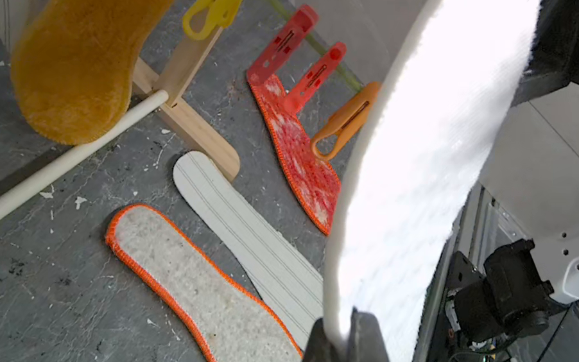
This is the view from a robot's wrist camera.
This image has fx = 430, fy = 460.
point (381, 120) observed depth	77 millimeters
line length point (144, 242) to the orange-yellow fuzzy insole @ (103, 12)	195 millimeters
the orange-yellow fuzzy insole @ (103, 12) depth from viewpoint	273 millimeters
